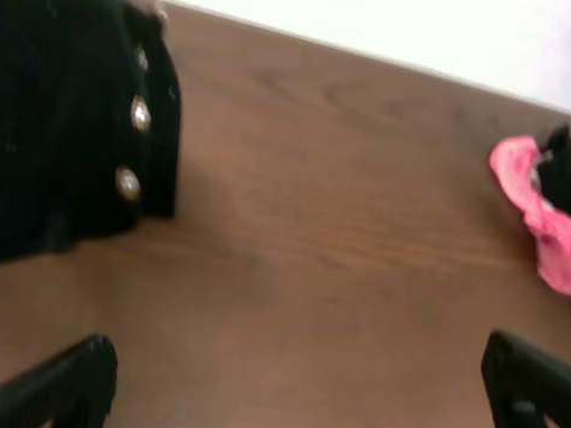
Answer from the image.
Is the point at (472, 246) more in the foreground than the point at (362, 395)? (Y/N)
N
